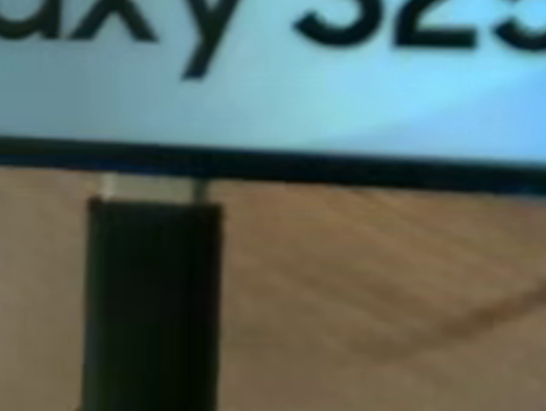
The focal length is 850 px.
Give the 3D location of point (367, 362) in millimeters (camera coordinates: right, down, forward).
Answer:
(28, 49, 282)

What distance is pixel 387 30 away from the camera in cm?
6.2

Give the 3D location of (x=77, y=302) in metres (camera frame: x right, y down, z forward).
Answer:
(-0.067, 0.033, 0.286)

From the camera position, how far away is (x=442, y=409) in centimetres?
28.1

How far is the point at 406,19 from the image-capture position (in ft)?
0.203

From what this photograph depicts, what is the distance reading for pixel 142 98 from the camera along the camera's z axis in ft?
0.203

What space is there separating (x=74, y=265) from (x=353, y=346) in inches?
3.76

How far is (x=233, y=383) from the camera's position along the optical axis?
28.3 cm

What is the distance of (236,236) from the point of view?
0.285 metres

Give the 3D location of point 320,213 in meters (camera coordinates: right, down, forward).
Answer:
(0.014, 0.002, 0.285)

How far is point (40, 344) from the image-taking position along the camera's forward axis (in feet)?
0.934

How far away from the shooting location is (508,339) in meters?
0.282

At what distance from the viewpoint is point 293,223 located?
0.936ft
